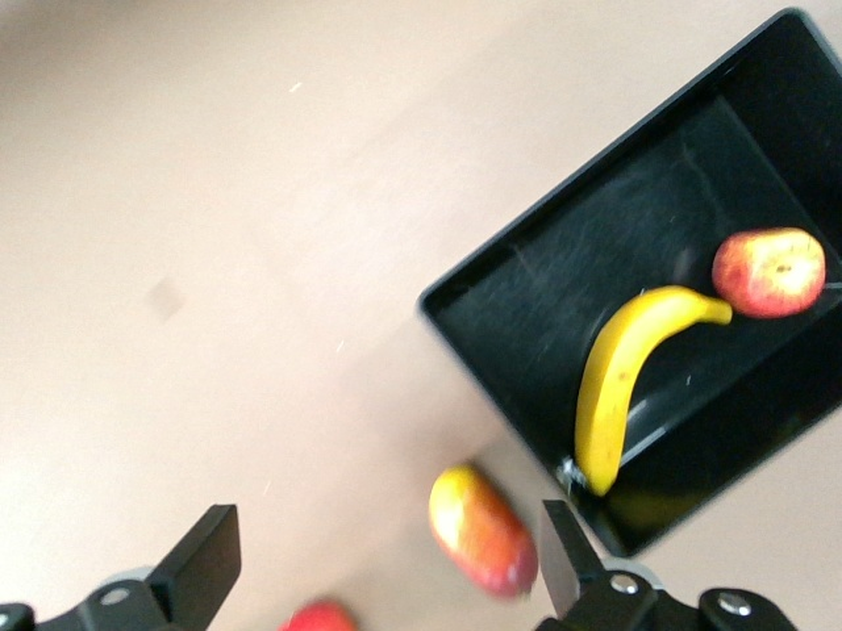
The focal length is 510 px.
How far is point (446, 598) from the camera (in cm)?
46.5
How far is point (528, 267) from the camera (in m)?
0.44
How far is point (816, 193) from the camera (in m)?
0.41
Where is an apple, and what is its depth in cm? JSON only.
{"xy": [770, 272], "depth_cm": 37.9}
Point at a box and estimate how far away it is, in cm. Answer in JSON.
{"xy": [526, 308], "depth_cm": 44.5}
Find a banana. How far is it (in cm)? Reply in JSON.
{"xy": [620, 381], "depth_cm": 40.9}
